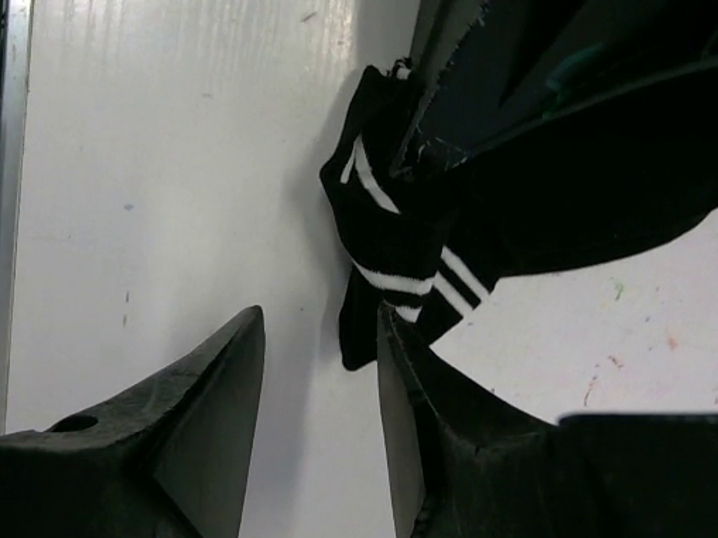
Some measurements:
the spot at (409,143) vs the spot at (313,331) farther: the spot at (313,331)
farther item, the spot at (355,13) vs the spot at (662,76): the spot at (355,13)
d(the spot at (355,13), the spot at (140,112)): 0.07 metres
